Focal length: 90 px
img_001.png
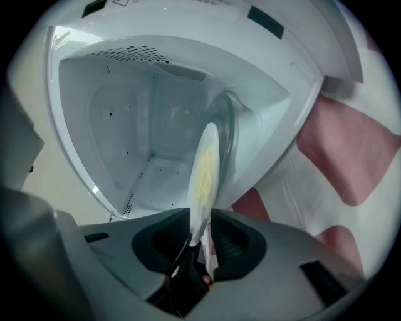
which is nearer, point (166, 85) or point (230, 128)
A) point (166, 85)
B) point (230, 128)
B
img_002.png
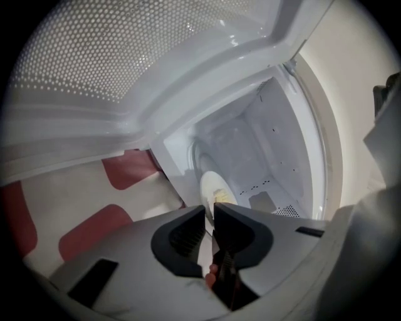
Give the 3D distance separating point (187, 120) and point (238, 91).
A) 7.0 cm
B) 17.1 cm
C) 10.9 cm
A
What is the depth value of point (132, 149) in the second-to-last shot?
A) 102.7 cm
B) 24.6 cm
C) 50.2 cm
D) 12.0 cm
B
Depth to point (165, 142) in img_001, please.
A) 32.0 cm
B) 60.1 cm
A
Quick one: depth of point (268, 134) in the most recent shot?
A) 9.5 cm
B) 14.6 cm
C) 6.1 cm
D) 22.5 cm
D
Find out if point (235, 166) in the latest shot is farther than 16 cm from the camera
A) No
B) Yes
B
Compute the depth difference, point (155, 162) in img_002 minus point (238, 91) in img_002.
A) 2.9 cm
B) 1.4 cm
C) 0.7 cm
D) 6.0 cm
D
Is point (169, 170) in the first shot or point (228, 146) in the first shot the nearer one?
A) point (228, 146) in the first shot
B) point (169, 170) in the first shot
A
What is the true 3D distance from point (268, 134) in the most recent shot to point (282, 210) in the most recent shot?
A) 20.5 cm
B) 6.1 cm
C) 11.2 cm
A
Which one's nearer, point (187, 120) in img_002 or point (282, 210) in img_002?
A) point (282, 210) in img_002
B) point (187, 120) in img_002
B
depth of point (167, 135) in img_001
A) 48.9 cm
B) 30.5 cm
B
